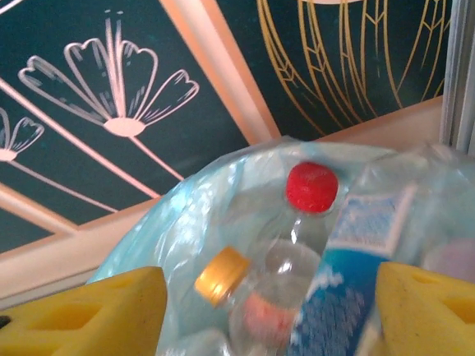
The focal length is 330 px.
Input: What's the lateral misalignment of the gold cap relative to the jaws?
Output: 2.4 cm left
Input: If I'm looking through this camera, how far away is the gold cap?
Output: 17.0 cm
